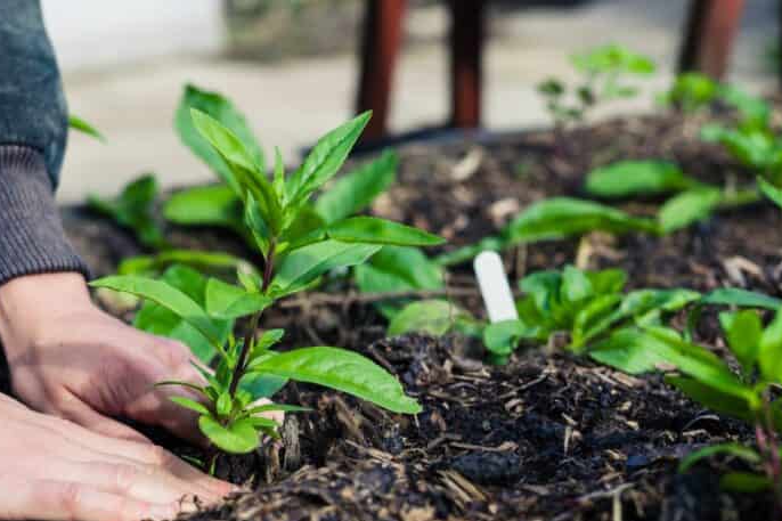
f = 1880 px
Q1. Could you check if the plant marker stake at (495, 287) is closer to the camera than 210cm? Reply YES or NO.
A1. YES

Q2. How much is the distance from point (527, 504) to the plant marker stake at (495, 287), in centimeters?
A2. Around 19.6cm, point to point.

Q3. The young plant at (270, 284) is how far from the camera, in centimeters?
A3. Its depth is about 73.6cm.

